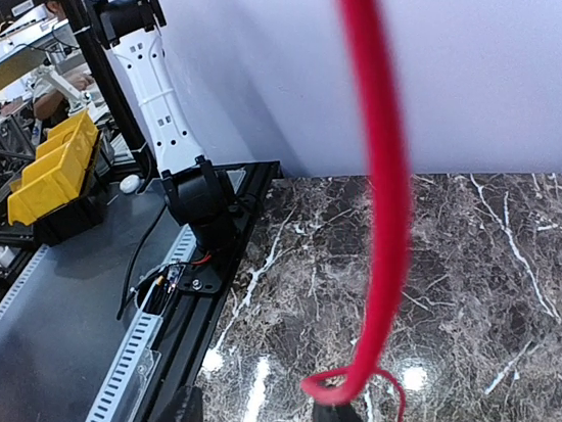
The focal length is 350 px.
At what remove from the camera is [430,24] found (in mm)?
442

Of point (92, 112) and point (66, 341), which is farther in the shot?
point (92, 112)

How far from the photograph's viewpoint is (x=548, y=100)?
457 millimetres

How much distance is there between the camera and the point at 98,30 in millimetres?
364

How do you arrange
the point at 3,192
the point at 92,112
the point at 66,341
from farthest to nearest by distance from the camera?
the point at 3,192 > the point at 92,112 > the point at 66,341

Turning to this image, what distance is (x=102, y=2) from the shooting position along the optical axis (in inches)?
13.62

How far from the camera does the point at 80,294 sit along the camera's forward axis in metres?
0.510

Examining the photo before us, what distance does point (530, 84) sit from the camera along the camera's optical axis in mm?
452

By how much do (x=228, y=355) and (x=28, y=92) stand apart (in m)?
3.870

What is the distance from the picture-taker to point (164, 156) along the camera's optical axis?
41.2 centimetres

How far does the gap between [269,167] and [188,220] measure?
0.266 m

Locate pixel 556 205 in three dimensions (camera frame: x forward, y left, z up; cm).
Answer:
(43.2, -43.0, 1.2)

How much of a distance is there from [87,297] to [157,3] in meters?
0.459

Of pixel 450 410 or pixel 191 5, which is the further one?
pixel 191 5

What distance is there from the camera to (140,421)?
0.329 metres

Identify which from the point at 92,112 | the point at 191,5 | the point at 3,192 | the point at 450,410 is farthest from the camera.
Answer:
the point at 3,192

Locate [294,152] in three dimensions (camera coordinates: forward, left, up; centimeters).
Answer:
(65.8, -2.6, 11.0)

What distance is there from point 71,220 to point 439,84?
72.3 cm

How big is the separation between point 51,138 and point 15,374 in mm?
579

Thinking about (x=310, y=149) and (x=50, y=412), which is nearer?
(x=50, y=412)

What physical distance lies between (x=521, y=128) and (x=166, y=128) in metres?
0.573

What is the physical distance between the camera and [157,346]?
0.409 metres

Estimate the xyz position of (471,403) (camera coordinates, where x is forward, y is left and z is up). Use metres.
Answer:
(0.277, -0.193, -0.187)
